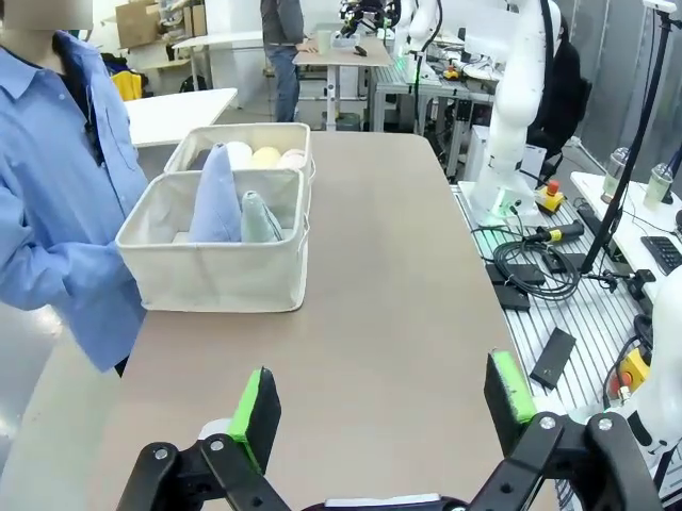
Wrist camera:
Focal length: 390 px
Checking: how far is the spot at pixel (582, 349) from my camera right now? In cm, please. 70.8 cm
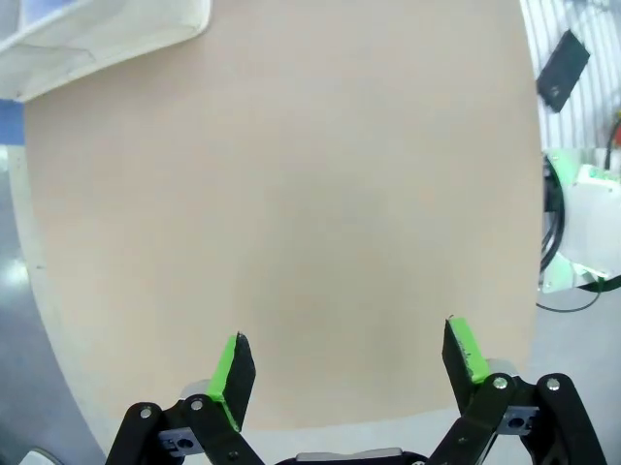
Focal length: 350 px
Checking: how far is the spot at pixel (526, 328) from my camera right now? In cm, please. 36.8 cm
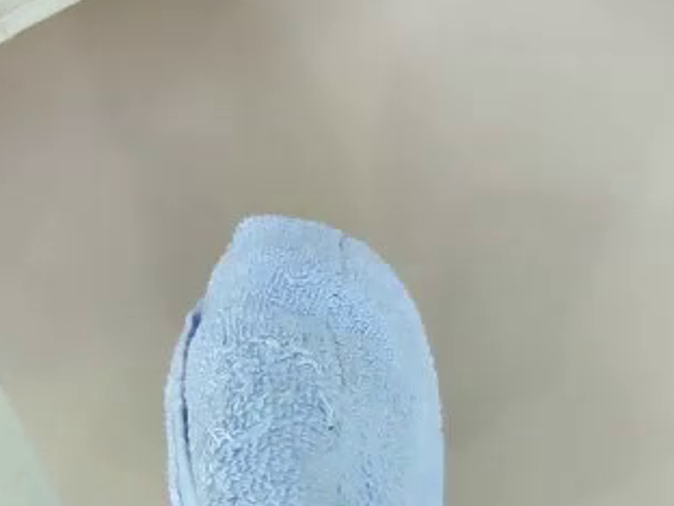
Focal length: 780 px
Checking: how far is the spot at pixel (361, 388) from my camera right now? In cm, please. 16.3 cm
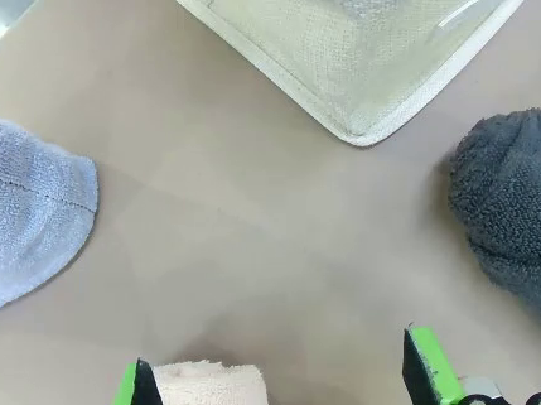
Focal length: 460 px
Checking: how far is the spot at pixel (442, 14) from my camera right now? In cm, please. 15.5 cm
